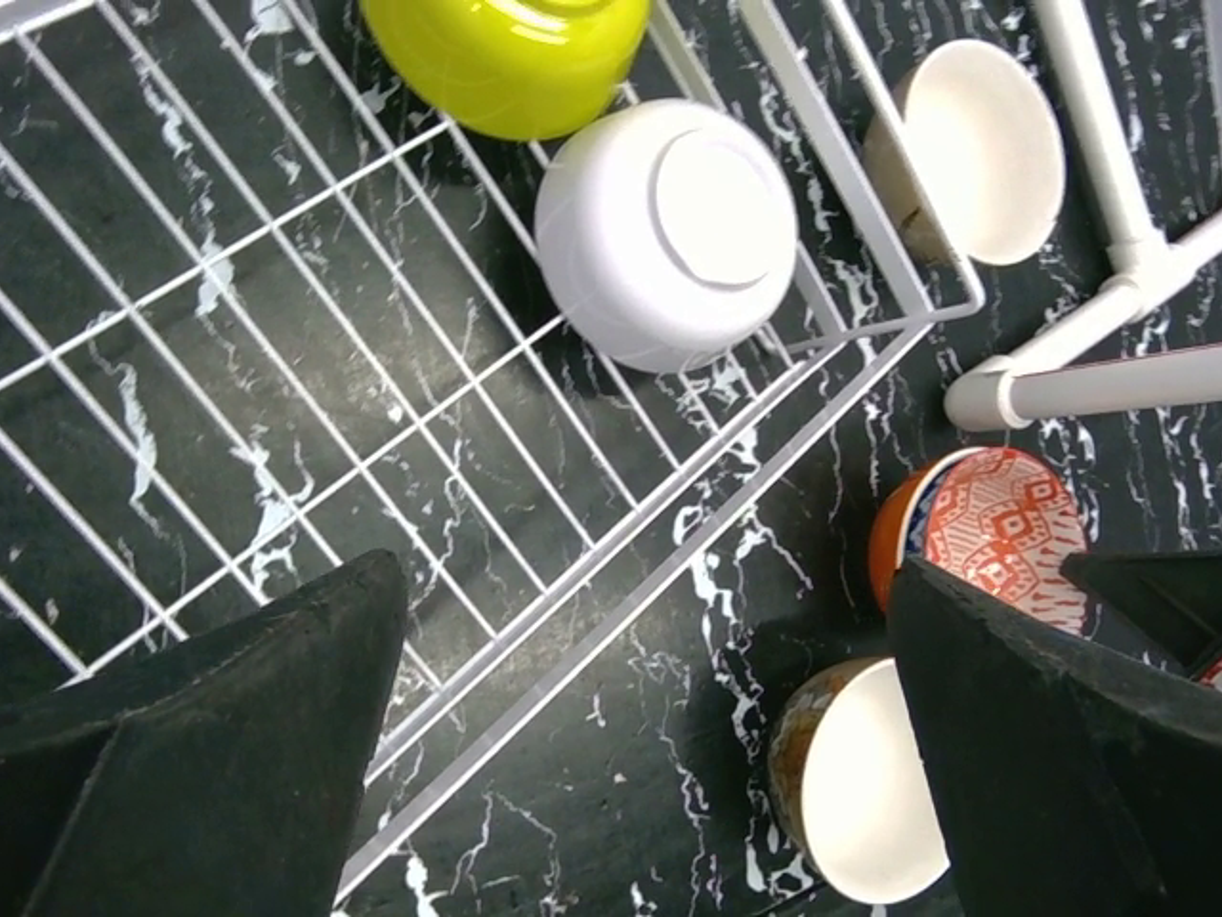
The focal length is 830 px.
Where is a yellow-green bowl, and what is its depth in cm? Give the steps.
Location: (518, 65)
Opposite edges: (396, 70), (627, 70)
Size in pixels = 627 - 396 = 231 px
Real size: about 8.5 cm
Depth = focal length * real size / size in pixels = 830 * 8.5 / 231 = 30.5 cm
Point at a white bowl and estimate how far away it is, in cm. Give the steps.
Location: (663, 195)
Opposite edges: (609, 117), (725, 350)
Size in pixels = sqrt((725 - 609)^2 + (350 - 117)^2) = 260 px
Real size: about 9.7 cm
Depth = focal length * real size / size in pixels = 830 * 9.7 / 260 = 31.0 cm
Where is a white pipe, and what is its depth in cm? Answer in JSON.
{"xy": [1085, 71], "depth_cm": 52.2}
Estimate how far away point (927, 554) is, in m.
0.44
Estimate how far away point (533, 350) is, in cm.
37.3
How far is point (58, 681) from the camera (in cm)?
28.9
